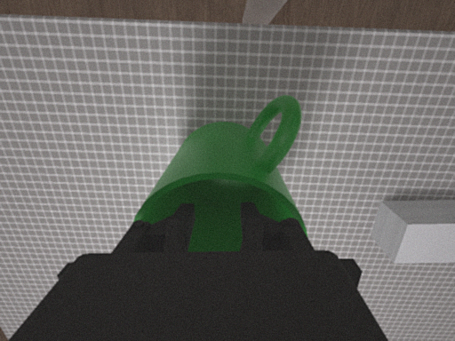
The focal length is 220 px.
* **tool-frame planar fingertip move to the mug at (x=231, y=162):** right 0 inches; up 1 inch
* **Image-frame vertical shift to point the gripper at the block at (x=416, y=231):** down
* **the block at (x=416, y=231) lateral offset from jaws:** right 6 inches
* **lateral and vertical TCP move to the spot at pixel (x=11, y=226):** left 9 inches; down 3 inches
